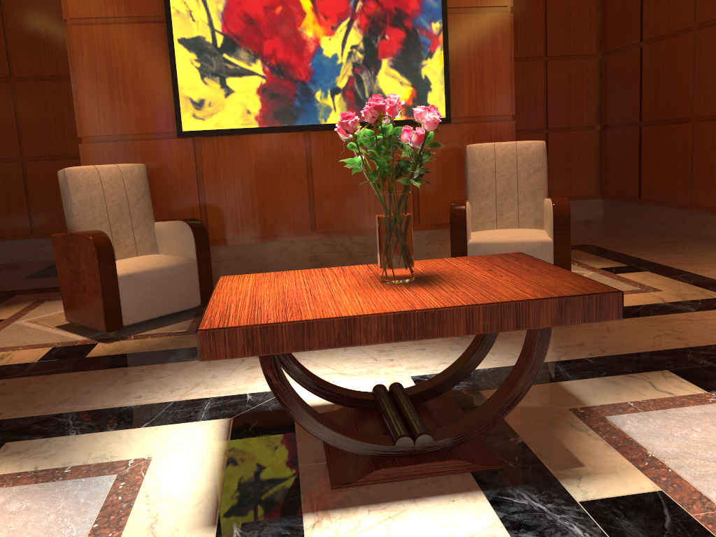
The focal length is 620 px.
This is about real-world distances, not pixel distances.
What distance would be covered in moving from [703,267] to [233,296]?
379 cm

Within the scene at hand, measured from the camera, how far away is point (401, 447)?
1849 millimetres

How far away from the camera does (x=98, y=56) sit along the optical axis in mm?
4299

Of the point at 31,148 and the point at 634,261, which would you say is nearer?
the point at 634,261

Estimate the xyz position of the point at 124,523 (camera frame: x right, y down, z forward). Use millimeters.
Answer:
(-634, 758, 1679)

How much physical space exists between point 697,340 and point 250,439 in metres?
2.11

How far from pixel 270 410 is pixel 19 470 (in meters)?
0.85

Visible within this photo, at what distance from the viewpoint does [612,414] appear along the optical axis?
7.10 feet

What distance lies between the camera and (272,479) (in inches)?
73.4

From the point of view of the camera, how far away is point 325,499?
1.74 metres

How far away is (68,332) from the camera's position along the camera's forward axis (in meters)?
3.66

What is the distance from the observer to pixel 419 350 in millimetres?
2967

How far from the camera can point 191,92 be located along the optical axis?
14.3 feet

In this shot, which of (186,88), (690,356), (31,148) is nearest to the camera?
(690,356)

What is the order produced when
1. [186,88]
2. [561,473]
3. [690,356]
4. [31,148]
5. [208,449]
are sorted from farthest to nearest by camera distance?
[31,148] > [186,88] > [690,356] > [208,449] > [561,473]

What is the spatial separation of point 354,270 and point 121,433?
1.03 metres

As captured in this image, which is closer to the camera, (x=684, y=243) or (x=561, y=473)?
(x=561, y=473)

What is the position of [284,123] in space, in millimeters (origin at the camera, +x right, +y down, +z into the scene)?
(-527, -868, 4472)

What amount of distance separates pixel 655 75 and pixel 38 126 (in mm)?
6215

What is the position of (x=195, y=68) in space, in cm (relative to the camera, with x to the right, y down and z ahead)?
(-114, -123, 434)

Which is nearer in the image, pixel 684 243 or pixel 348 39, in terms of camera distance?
pixel 348 39

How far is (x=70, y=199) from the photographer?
372 cm

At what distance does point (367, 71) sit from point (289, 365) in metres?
2.91
